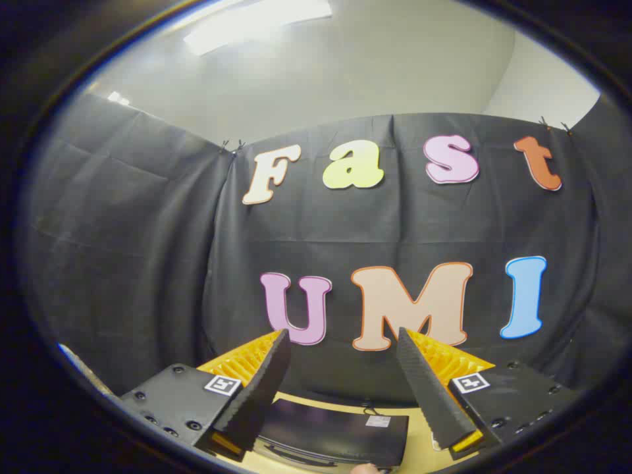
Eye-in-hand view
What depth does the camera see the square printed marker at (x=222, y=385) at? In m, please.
0.06 metres
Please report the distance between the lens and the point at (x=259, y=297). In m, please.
0.81 metres
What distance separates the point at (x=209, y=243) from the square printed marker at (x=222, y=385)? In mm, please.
1050 millimetres
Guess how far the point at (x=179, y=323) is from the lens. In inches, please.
30 inches
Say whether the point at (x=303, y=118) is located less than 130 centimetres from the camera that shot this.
yes
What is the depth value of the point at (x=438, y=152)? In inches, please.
24 inches
